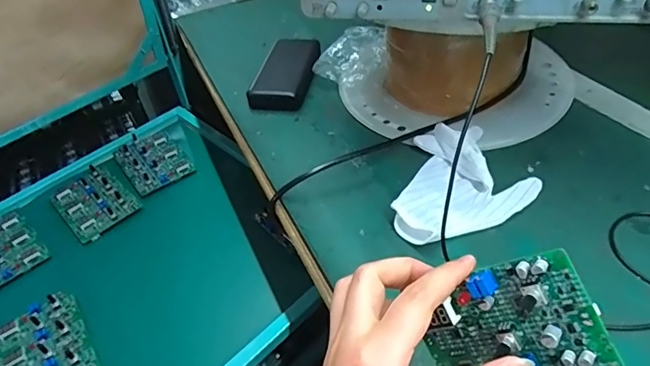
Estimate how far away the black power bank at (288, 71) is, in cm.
68.4
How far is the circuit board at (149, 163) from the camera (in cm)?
85.6
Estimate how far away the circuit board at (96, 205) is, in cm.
78.6
